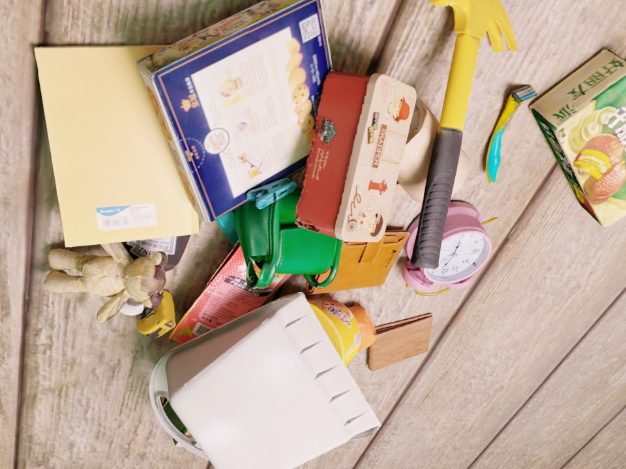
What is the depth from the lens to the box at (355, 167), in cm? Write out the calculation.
Edge pixels: (379, 74), (340, 240)
True size across the view ≈ 18.0 cm
Size in the image = sqrt((379 - 340)^2 + (240 - 74)^2) = 171 px
Focal length ≈ 600 px
Depth = focal length * true size / size in the image = 600 * 18.0 / 171 = 63.2 cm
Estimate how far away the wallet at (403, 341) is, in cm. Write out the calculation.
Edge pixels: (367, 350), (430, 334)
True size across the view ≈ 11.0 cm
Size in the image = sqrt((430 - 367)^2 + (350 - 334)^2) = 65 px
Depth = focal length * true size / size in the image = 600 * 11.0 / 65 = 101.5 cm
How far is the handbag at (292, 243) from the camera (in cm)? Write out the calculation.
Edge pixels: (238, 241), (342, 241)
True size across the view ≈ 12.2 cm
Size in the image = 342 - 238 = 104 px
Depth = focal length * true size / size in the image = 600 * 12.2 / 104 = 70.4 cm
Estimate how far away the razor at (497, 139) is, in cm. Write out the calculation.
Edge pixels: (532, 87), (487, 179)
True size across the view ≈ 13.1 cm
Size in the image = sqrt((532 - 487)^2 + (179 - 87)^2) = 102 px
Depth = focal length * true size / size in the image = 600 * 13.1 / 102 = 77.1 cm
